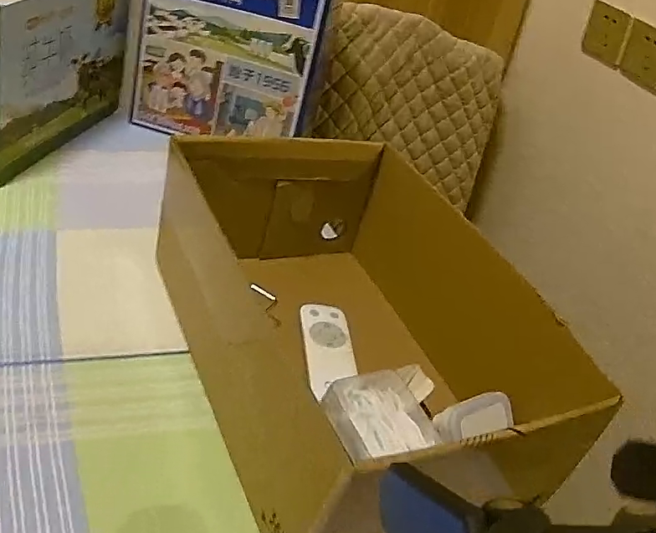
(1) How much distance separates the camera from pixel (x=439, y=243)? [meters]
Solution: Roughly 0.540 m from the viewpoint.
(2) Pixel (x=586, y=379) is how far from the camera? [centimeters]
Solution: Depth: 39.8 cm.
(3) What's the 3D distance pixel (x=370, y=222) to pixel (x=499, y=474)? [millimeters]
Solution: approx 336 mm
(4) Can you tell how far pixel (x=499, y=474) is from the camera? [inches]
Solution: Roughly 13.4 in from the viewpoint.
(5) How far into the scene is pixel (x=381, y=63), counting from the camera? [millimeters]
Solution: 880 mm or so.
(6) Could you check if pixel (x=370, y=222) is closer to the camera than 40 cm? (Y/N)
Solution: N
